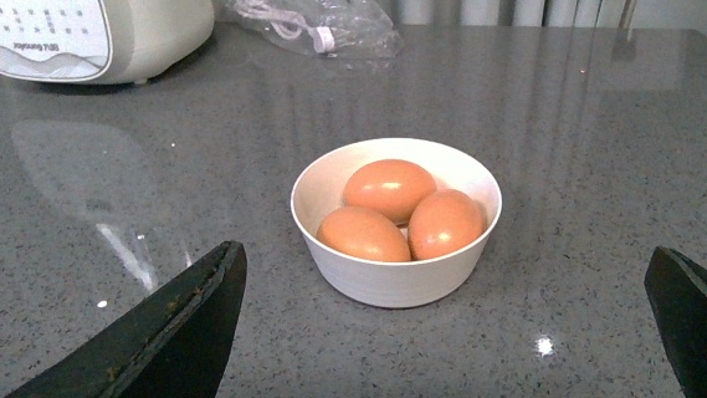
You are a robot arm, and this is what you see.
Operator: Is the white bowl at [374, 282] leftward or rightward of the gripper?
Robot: left
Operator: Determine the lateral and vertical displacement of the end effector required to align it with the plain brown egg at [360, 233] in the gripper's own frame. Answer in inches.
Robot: left by 1.1 inches, then down by 3.8 inches
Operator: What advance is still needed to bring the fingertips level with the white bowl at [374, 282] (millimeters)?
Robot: 104 millimeters
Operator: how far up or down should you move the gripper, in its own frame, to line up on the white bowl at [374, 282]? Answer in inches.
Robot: down by 4.4 inches
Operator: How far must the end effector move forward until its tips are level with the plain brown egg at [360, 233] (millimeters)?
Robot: 126 millimeters
